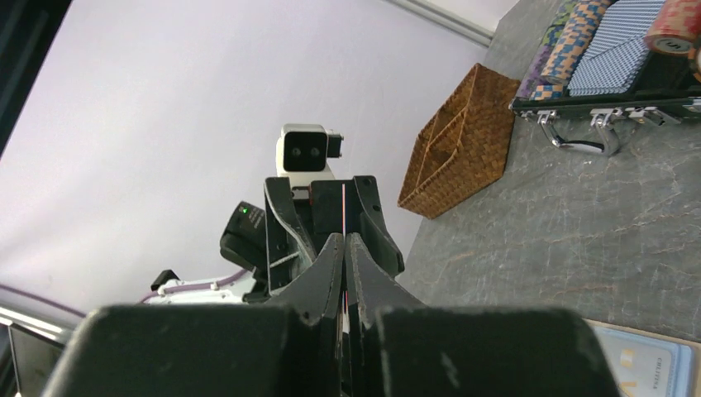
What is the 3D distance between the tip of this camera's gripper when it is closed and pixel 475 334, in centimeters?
11.8

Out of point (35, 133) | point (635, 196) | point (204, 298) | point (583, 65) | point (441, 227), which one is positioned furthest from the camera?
point (35, 133)

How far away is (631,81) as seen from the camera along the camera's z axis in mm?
303

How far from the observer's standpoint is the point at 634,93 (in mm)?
297

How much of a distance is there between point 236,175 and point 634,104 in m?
0.742

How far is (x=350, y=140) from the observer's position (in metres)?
0.860

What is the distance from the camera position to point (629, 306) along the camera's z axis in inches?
9.98

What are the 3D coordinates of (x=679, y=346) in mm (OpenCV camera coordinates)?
(192, 85, 206)

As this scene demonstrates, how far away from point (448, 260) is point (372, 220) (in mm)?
340

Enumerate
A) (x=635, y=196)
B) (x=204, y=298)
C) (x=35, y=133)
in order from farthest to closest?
(x=35, y=133)
(x=204, y=298)
(x=635, y=196)

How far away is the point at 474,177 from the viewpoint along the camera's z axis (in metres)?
0.537

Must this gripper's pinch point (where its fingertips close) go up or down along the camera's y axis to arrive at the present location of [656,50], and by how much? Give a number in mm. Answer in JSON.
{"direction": "up", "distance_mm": 138}

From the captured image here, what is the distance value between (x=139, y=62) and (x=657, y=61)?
93.4cm

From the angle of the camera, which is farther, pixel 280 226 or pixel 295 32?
pixel 295 32

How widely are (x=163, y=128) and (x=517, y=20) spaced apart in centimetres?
79.8

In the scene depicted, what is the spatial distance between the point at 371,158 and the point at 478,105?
358 mm

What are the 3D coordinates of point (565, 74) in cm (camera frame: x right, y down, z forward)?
(24.1, -14.0, 39.4)

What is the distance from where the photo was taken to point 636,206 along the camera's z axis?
0.917 ft

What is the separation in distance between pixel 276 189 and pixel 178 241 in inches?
24.61

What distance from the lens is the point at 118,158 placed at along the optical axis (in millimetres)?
812

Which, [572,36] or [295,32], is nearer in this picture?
[572,36]

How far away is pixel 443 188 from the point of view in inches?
23.61

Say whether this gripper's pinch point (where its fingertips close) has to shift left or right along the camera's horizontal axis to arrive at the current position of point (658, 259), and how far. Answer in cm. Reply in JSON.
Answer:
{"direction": "right", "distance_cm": 21.7}

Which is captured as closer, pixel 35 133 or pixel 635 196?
pixel 635 196

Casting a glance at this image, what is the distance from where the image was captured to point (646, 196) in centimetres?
27.4

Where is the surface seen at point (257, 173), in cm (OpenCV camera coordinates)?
(-21.5, -6.3, 83.9)

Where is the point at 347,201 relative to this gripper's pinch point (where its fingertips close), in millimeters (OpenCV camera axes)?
(0, -16, 175)
